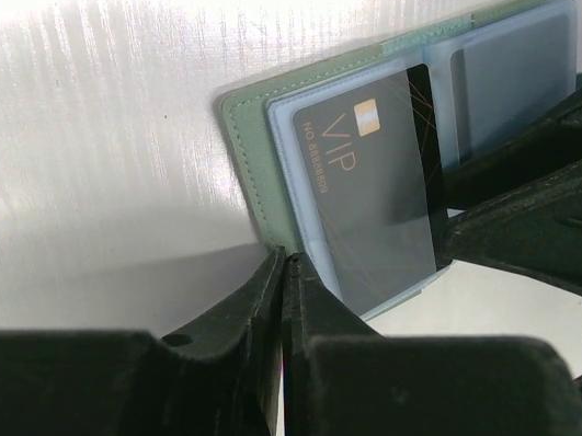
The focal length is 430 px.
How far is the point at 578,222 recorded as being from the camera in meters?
0.125

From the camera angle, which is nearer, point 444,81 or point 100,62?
point 100,62

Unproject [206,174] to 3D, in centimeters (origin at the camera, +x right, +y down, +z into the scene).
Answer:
(-2.6, -1.4, 13.6)

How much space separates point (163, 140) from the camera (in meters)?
0.127

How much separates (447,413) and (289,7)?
0.420 feet

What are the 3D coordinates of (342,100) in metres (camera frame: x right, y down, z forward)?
(0.017, -0.039, 0.141)

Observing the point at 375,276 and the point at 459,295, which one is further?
the point at 459,295

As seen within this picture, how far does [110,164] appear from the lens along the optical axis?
123mm

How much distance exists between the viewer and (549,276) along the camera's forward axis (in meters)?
0.137

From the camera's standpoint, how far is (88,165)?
0.120 m

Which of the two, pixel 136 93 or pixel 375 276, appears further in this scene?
pixel 375 276

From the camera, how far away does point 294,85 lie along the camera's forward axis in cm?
13.6

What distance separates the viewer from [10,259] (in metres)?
0.119

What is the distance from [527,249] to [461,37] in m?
0.081

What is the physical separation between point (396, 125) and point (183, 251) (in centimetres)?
8.5

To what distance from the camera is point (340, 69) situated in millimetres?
140

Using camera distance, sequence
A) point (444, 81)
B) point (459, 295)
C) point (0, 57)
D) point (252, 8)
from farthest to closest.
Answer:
point (459, 295)
point (444, 81)
point (252, 8)
point (0, 57)

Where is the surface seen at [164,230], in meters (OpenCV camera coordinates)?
(-0.039, 0.004, 0.135)

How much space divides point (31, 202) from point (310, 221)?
3.32 inches

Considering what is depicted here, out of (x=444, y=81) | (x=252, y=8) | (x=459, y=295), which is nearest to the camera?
(x=252, y=8)

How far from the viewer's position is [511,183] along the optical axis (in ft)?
0.534

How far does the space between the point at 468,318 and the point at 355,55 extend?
14.7 centimetres

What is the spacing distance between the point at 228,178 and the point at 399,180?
6.4 centimetres
